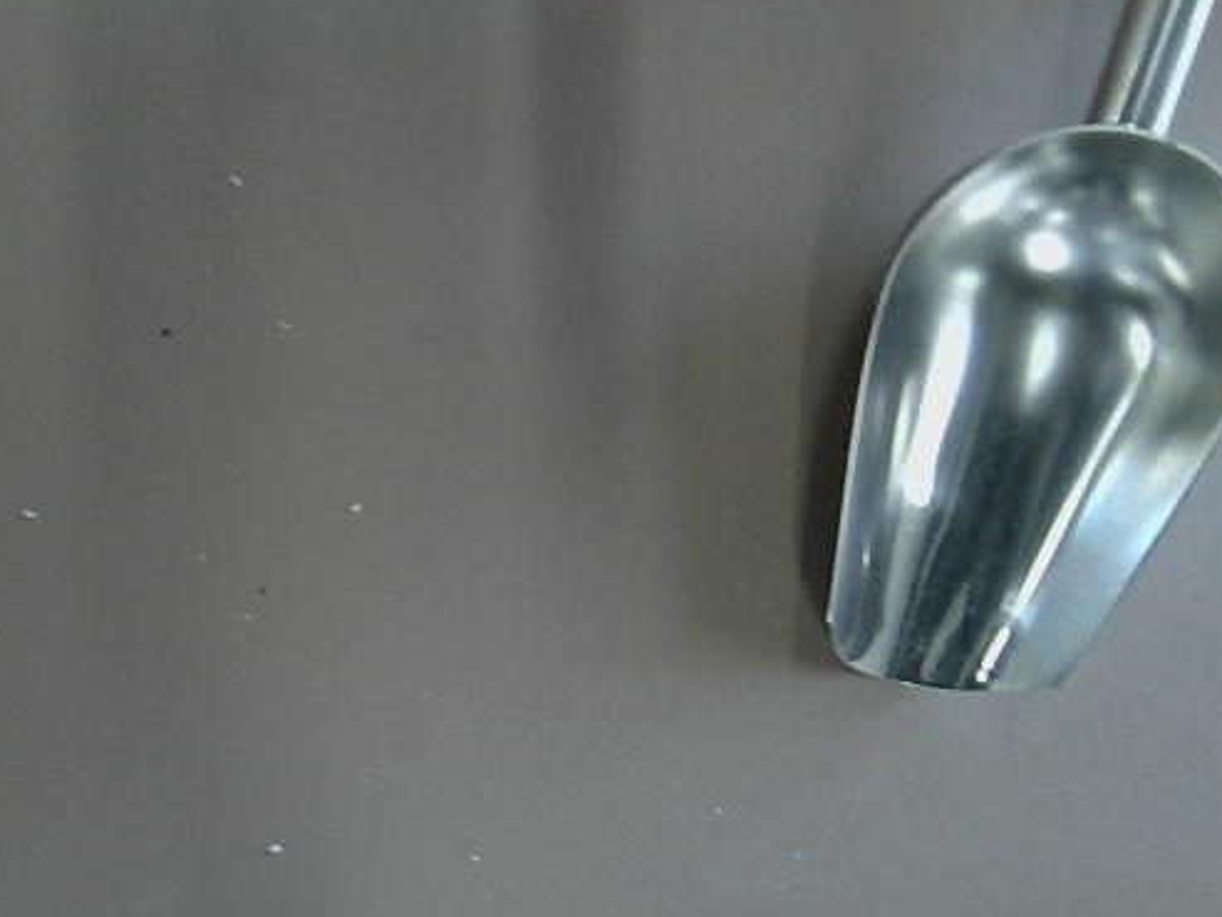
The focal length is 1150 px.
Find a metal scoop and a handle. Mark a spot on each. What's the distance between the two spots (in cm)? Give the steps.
Metal scoop: at (1062, 350), depth ~ 29.8 cm
Handle: at (1161, 55), depth ~ 27.1 cm
Difference across the image ~ 6.6 cm
Depth difference = 29.8 - 27.1 = 2.7 cm
Total distance = sqrt(difference across the image**2 + depth difference**2) = sqrt(6.6**2 + 2.7**2) = 7.1 cm
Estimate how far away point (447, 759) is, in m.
0.32
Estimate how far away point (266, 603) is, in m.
0.31
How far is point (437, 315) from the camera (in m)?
0.31
